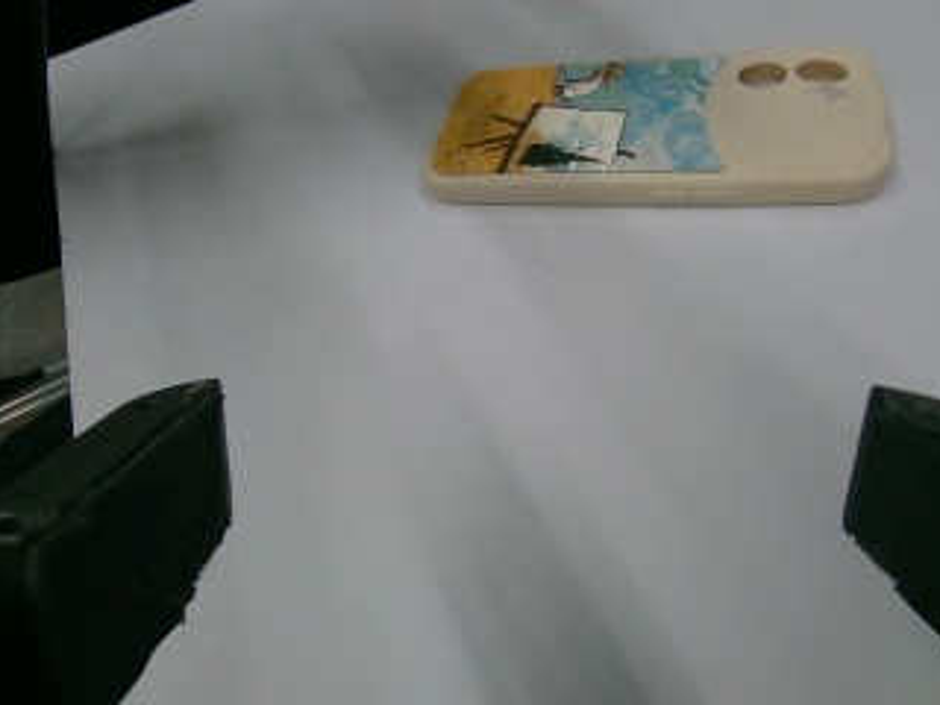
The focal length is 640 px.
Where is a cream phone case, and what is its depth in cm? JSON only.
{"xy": [747, 127], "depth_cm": 23.1}
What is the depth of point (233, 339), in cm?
24.1
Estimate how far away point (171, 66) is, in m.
0.395
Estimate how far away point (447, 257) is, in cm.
24.2
